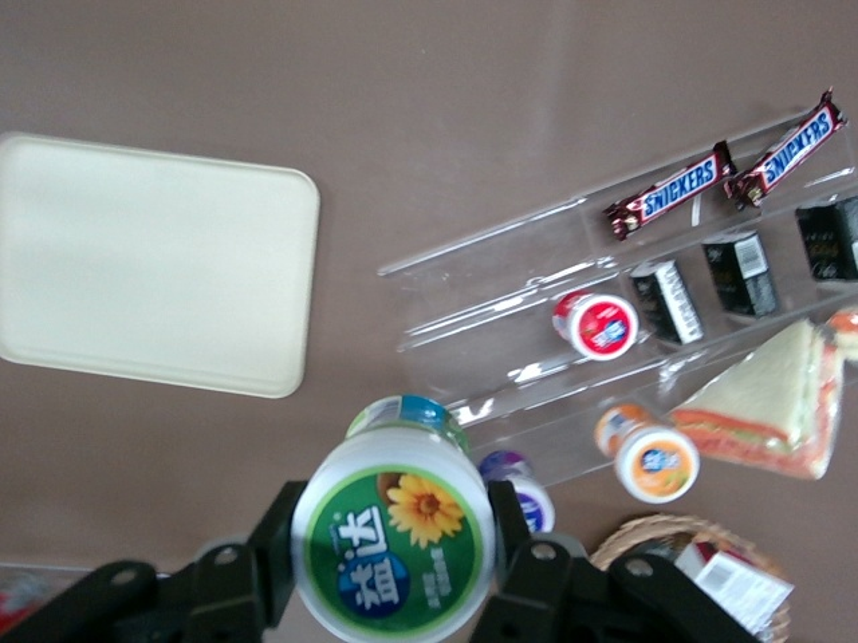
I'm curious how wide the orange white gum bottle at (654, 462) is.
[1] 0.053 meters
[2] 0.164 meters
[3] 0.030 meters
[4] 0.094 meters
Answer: 1
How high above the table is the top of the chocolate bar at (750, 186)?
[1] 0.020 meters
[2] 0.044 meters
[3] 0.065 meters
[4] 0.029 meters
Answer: 2
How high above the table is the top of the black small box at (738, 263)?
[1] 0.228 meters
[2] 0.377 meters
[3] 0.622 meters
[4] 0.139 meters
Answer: 4
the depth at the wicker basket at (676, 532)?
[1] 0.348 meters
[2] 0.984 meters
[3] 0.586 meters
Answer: 3
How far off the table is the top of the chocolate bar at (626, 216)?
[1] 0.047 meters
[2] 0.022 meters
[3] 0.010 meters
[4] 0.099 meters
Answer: 1
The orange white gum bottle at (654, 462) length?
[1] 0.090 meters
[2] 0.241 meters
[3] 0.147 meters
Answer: 1
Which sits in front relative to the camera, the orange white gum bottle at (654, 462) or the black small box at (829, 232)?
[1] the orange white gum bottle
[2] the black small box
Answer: 1
